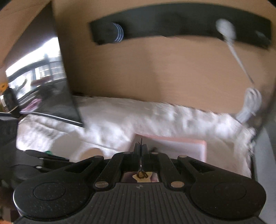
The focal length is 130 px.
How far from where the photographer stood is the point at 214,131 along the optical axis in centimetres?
34.6

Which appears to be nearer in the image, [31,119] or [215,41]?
[215,41]

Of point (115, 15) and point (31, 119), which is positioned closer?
point (115, 15)

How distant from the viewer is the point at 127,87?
0.41 m

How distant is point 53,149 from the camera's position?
1.325 ft

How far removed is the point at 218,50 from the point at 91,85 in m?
0.44

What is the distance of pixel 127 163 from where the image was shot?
0.284ft

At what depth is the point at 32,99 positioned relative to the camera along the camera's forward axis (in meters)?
0.47

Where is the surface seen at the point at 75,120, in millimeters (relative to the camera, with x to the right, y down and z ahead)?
(-211, 14, 382)

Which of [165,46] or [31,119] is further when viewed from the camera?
[31,119]

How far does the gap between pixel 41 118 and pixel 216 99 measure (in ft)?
2.55

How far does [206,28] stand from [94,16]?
12.24 inches

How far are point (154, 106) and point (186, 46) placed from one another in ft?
0.70

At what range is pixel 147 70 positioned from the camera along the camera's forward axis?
0.34 m

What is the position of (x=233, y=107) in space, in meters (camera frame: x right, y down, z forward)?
(0.275, -0.025, 0.294)

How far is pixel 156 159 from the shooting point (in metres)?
0.09

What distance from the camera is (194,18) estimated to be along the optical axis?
0.647ft
